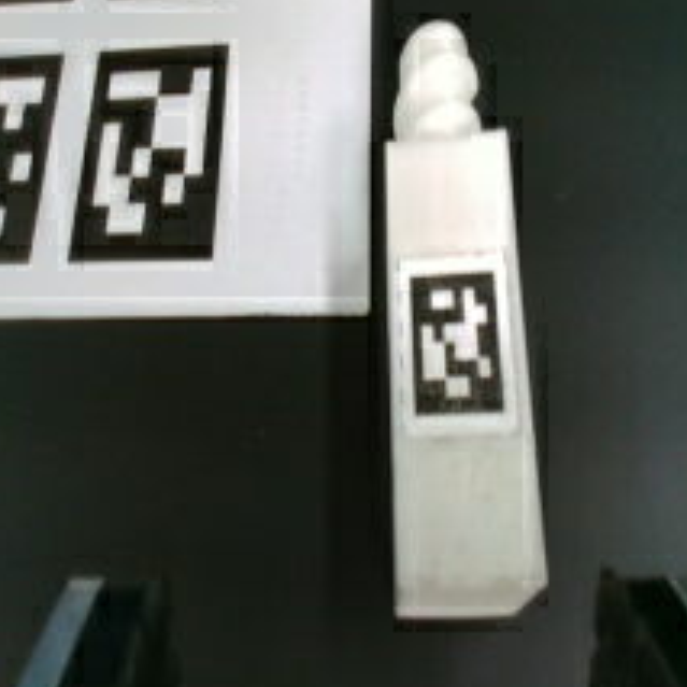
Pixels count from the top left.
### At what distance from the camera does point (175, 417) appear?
14.9 centimeters

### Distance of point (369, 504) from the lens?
13.9 centimeters

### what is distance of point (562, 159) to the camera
15.8 centimeters

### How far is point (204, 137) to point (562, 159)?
11.5 centimeters

